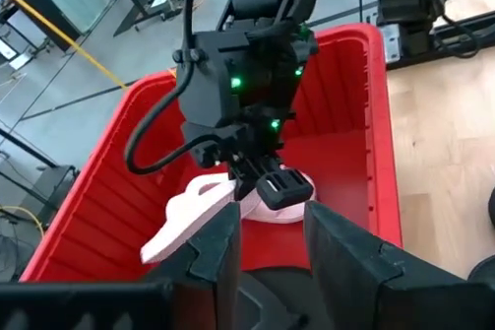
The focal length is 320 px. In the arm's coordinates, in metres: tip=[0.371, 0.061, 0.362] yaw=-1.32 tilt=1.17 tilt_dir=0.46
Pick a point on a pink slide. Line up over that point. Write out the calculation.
Pink slide: at (192, 208)
Where the gripper would land: below the image
Offset right in the image ≈ -0.179 m
Offset up in the image ≈ 0.180 m
Image right, in the arm's axes = (cos(yaw), sin(yaw)) = (cos(-1.32), sin(-1.32)) = (0.248, -0.969)
Image up, in the arm's axes = (-sin(yaw), cos(yaw)) = (0.969, 0.248)
Move = offset right · image right + offset up · image up = -0.179 · (0.248, -0.969) + 0.180 · (0.969, 0.248) = (0.130, 0.218) m
New position = tip + move = (0.371, 0.061) + (0.130, 0.218) = (0.501, 0.279) m
Distance to move = √(0.130² + 0.218²) = 0.254 m
Lined up before the move (within 0.02 m)? 0.254 ≥ 0.02, so no
